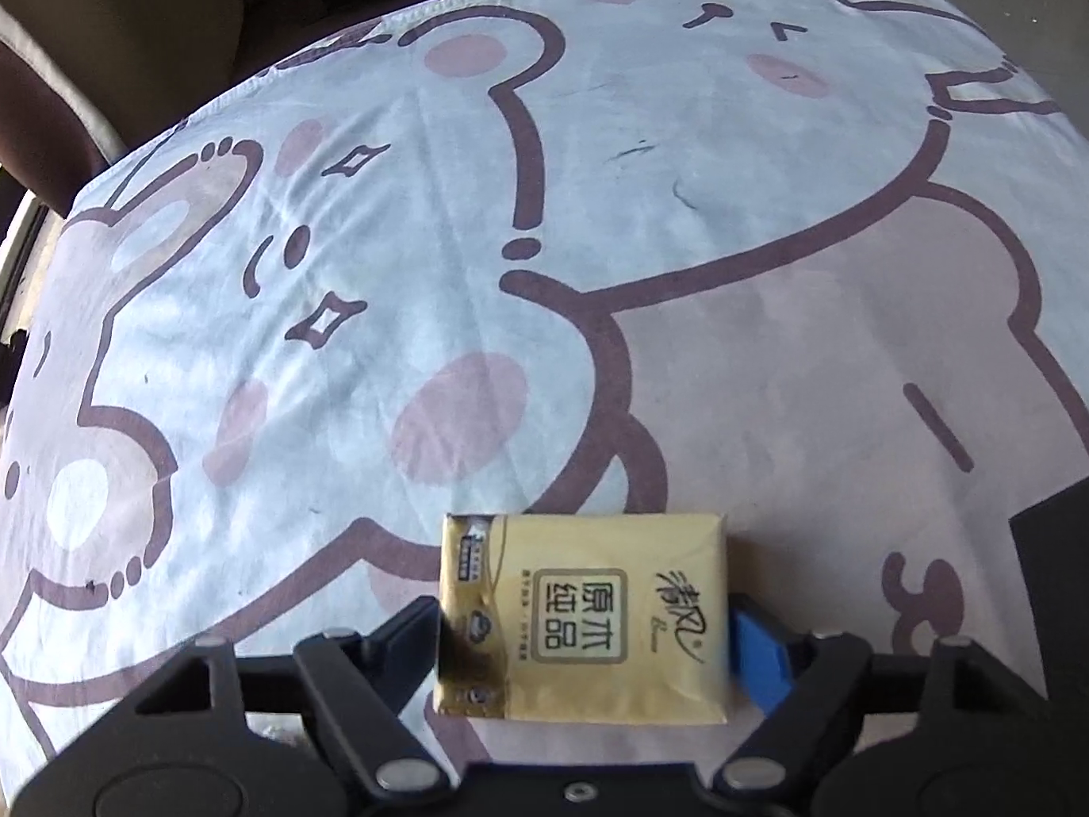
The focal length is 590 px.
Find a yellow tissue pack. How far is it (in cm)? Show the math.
Location: (571, 616)
Edge pixels: (443, 619), (726, 619)
Size in the image = 726 - 443 = 283 px
Real size ~ 6.2 cm
Depth = focal length * real size / size in the image = 590 * 6.2 / 283 = 12.9 cm
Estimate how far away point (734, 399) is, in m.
0.183
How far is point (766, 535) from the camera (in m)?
0.167
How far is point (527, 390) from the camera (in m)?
0.192
